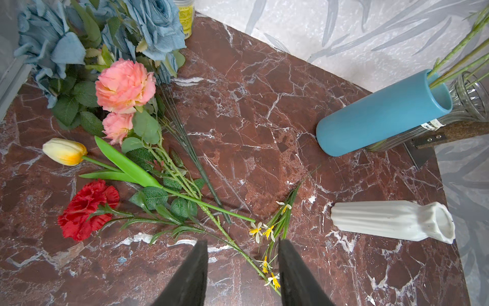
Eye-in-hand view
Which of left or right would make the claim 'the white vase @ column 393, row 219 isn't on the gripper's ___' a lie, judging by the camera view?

right

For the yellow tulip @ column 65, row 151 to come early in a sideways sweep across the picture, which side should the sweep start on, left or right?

left

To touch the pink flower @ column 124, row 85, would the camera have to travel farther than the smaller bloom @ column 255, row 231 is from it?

no

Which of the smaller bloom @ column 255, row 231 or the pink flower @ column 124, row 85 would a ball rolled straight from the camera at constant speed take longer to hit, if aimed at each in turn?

the smaller bloom

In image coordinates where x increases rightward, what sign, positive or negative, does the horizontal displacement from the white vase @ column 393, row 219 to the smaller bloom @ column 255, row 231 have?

negative

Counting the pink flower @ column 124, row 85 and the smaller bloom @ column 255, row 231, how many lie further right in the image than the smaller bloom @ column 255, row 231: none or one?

none

